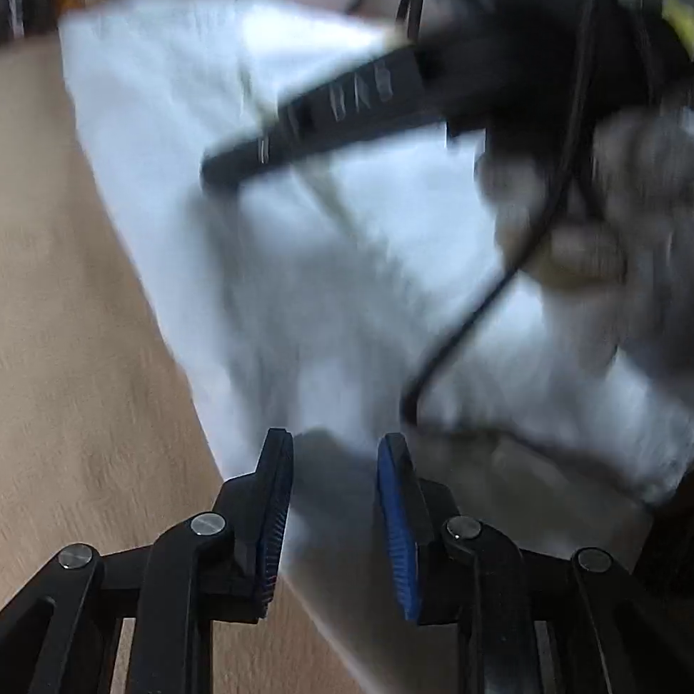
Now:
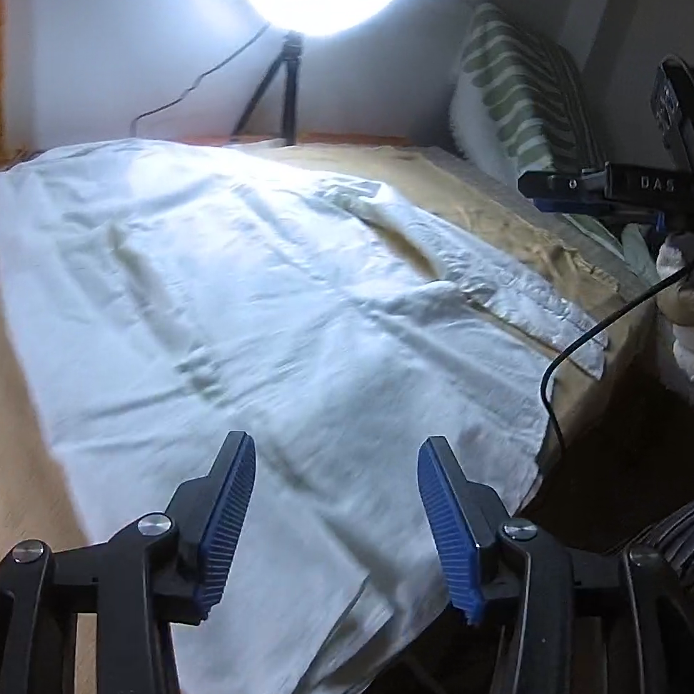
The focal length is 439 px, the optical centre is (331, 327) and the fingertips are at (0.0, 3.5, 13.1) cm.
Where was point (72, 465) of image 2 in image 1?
[194, 375]
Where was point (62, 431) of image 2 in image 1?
[179, 322]
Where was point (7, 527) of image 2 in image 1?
[83, 480]
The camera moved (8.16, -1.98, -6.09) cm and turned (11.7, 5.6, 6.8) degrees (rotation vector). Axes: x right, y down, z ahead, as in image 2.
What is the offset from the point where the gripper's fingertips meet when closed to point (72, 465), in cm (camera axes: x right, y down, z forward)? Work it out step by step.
Match in image 1: (194, 375)
Lens distortion: too large to triangulate
Estimated depth ≈ 17.9 cm
Right of the camera ≈ -12.6 cm
Down from the camera ≈ 6.7 cm
From the fingertips = (right, down, depth) - fingertips = (-12.6, 6.7, 17.9) - (0.0, 3.5, 13.1) = (-12.6, 3.2, 4.8) cm
Between the fingers? no
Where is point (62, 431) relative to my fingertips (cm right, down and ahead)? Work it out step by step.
Match in image 1: (179, 322)
Lens distortion: too large to triangulate
Estimated depth ≈ 19.0 cm
Right of the camera ≈ -13.8 cm
Down from the camera ≈ 5.3 cm
From the fingertips = (right, down, depth) - fingertips = (-13.8, 5.3, 19.0) - (0.0, 3.5, 13.1) = (-13.8, 1.8, 5.9) cm
Between the fingers? no
